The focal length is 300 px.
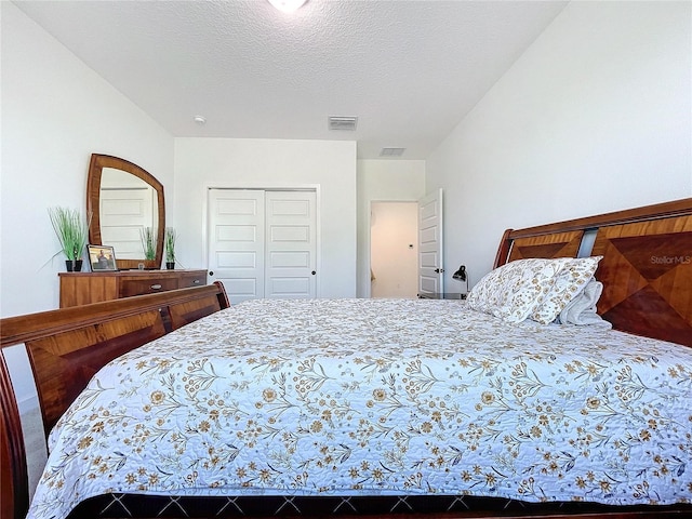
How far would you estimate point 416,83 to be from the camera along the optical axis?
2.80 meters

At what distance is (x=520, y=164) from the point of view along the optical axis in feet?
7.93

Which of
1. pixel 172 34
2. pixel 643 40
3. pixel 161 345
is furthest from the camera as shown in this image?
pixel 172 34

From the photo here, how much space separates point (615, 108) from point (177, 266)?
177 inches

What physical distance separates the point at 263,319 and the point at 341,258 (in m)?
2.80

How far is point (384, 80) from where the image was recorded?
2748 millimetres

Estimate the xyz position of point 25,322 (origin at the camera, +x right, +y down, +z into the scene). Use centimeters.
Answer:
(-81, 16, 77)

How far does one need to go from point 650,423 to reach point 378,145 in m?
4.06

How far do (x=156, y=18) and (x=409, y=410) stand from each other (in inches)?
111

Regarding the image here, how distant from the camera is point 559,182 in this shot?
6.56 feet

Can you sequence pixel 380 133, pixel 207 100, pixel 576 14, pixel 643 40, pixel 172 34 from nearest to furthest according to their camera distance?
pixel 643 40 → pixel 576 14 → pixel 172 34 → pixel 207 100 → pixel 380 133

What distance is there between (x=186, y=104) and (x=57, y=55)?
102 centimetres

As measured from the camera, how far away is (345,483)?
823mm

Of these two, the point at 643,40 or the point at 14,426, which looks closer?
the point at 14,426

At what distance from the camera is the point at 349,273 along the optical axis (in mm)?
4227

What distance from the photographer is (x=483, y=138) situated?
9.93 feet

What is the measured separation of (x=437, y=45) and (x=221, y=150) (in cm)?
297

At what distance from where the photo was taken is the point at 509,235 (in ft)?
7.72

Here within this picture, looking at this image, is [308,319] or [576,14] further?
[576,14]

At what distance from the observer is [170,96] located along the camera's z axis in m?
3.05

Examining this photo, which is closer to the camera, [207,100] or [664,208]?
[664,208]

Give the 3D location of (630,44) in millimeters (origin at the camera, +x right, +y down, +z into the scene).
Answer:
(1410, -1063, 1507)

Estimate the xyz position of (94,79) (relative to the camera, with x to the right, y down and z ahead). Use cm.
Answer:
(-224, -160, 271)
